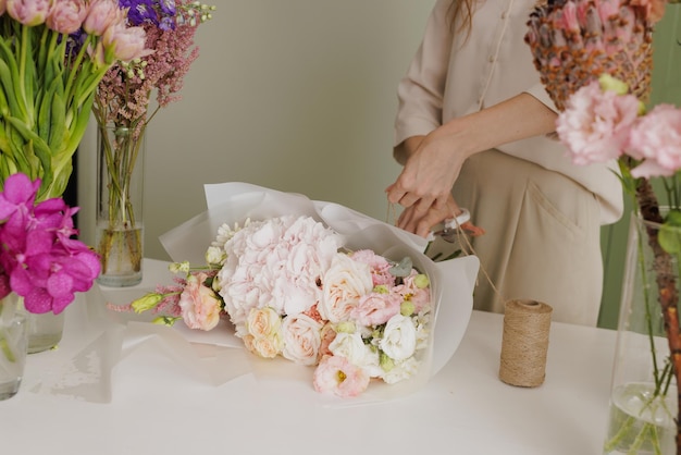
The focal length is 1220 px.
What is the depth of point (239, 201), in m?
1.728
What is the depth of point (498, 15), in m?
2.182
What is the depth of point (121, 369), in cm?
156.9
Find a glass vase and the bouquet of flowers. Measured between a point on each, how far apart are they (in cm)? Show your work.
Glass vase: at (120, 206), depth ~ 189.4 cm
Bouquet of flowers: at (316, 289), depth ~ 156.6 cm
Offset in the image plane ~ 33.0 cm
Depth offset = 189.4 - 156.6 = 32.8 cm
Distance = sqrt(offset in the image plane**2 + depth offset**2) = sqrt(33.0**2 + 32.8**2) = 46.5 cm
